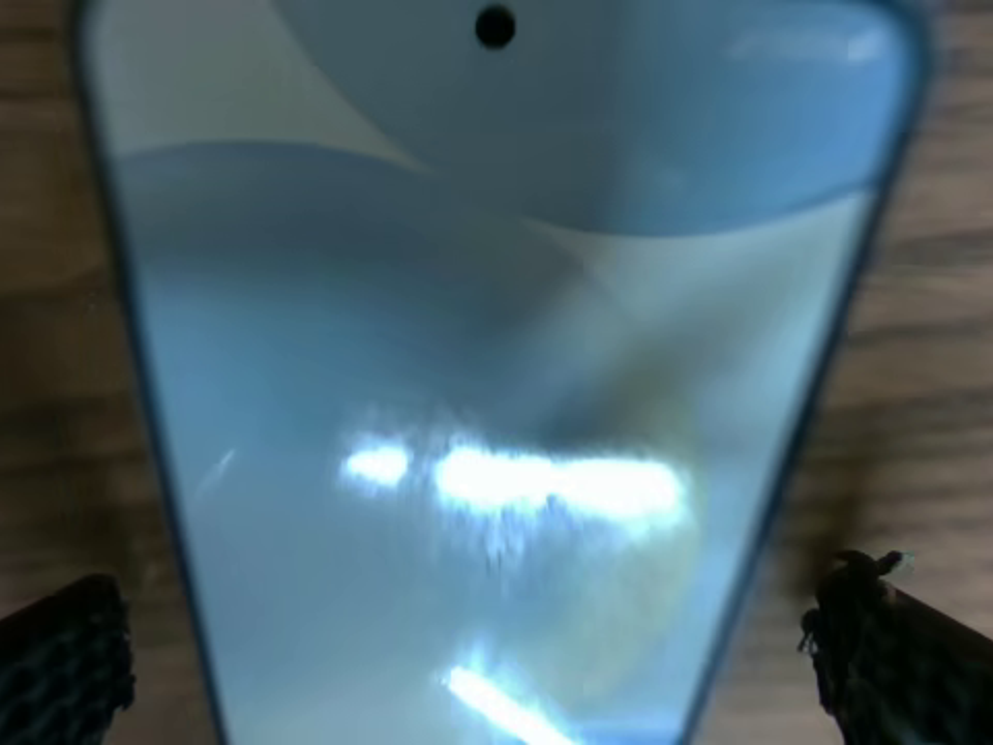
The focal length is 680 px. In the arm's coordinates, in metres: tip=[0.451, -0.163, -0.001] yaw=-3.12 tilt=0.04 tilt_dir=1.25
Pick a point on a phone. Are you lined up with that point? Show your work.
Phone: at (495, 220)
Spot straight below the gripper: (446, 602)
Offset right in the image ≈ 0.004 m
Offset up in the image ≈ 0.056 m
Image right, in the arm's axes = (cos(yaw), sin(yaw)) = (cos(-3.12), sin(-3.12)) = (-1.000, -0.022)
Image up, in the arm's axes = (-sin(yaw), cos(yaw)) = (0.022, -1.000)
Move = offset right × image right + offset up × image up = 0.004 × (-1.000, -0.022) + 0.056 × (0.022, -1.000) = (-0.003, -0.056) m
New position = tip + move = (0.451, -0.163) + (-0.003, -0.056) = (0.448, -0.219) m
Length of the move = √((-0.003)² + (-0.056)²) = 0.056 m
Lined up (within 0.02 m)? 0.056 ≥ 0.02, so no
